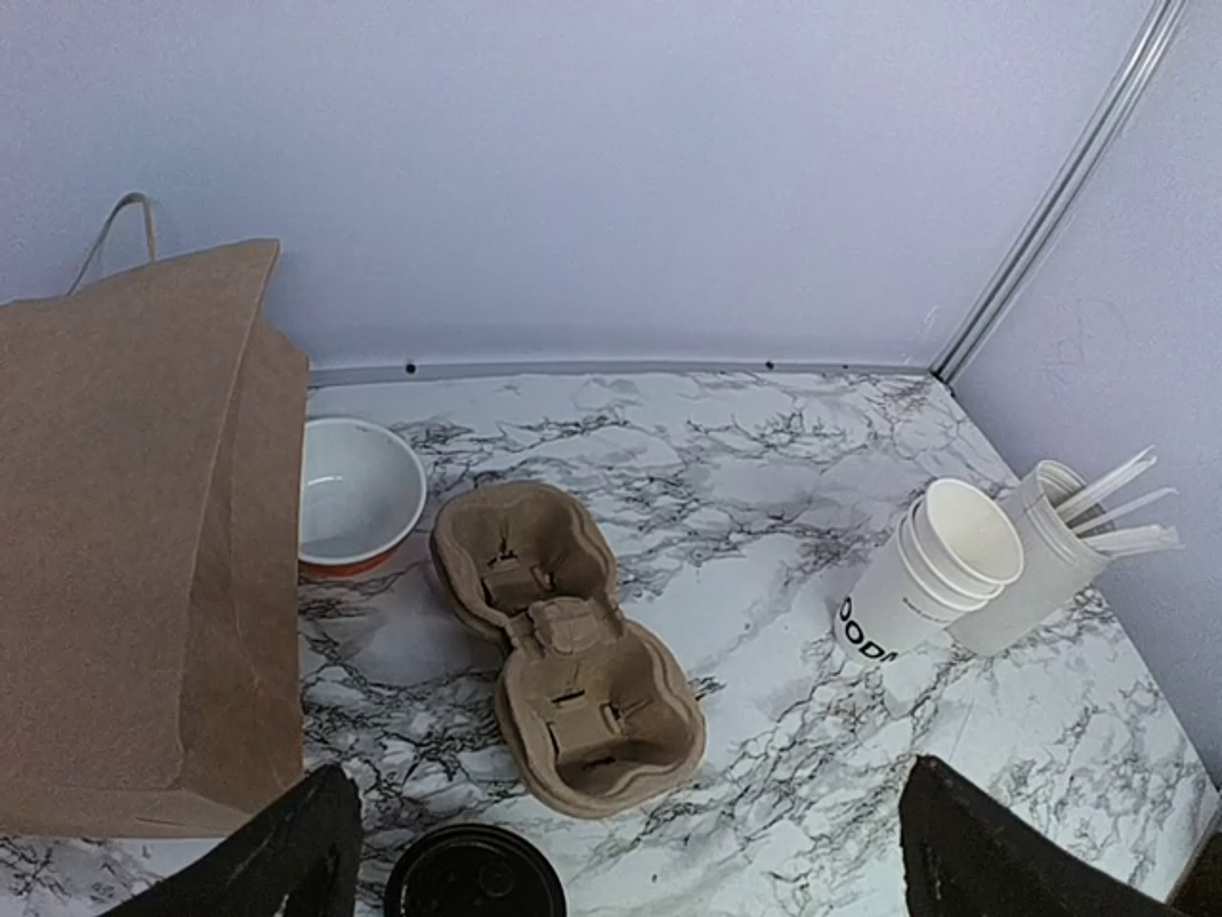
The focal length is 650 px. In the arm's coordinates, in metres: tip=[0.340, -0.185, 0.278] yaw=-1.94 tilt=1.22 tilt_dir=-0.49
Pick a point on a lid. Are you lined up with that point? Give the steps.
Lid: pixel (464, 870)
Where the gripper would land if it went straight down: (476, 914)
Error right in the picture ≈ -0.010 m
Error up in the picture ≈ 0.022 m
Picture right, in the arm's axes = (cos(yaw), sin(yaw)) = (cos(-1.94), sin(-1.94)) = (-0.361, -0.933)
Picture up, in the arm's axes = (-sin(yaw), cos(yaw)) = (0.933, -0.361)
Move = error right × picture right + error up × picture up = -0.010 × (-0.361, -0.933) + 0.022 × (0.933, -0.361) = (0.024, 0.001) m
New position = tip + move = (0.340, -0.185) + (0.024, 0.001) = (0.364, -0.184) m
Distance to move = √(0.024² + 0.001²) = 0.024 m
Lined up (within 0.02 m)? 0.024 ≥ 0.02, so no
